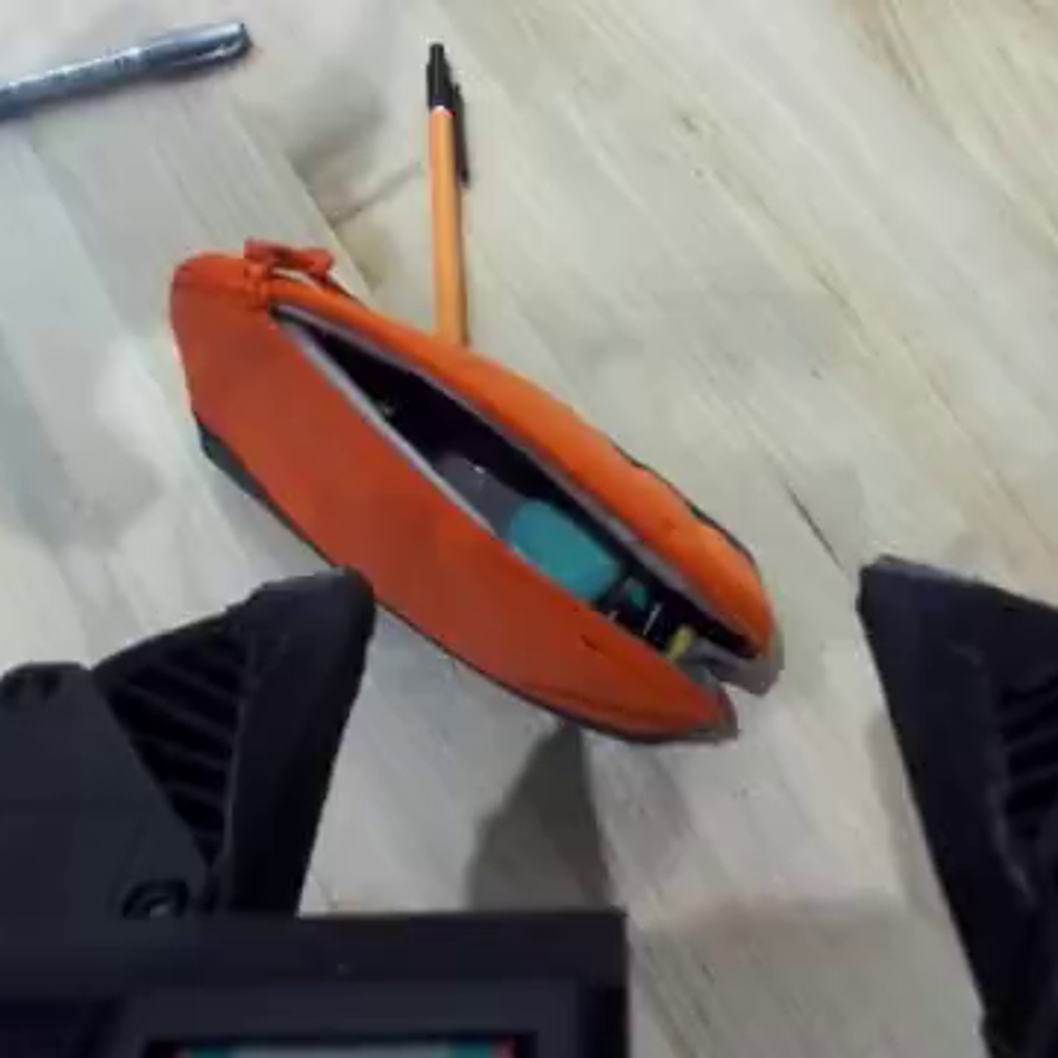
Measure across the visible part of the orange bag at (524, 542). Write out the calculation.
True span ≈ 22.0 cm
Edges: (175, 280), (718, 687)
Span in the image = sqrt((718 - 175)^2 + (687 - 280)^2) = 679 px
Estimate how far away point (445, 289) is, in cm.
41.6
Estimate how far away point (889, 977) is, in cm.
34.1
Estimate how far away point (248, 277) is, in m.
0.322
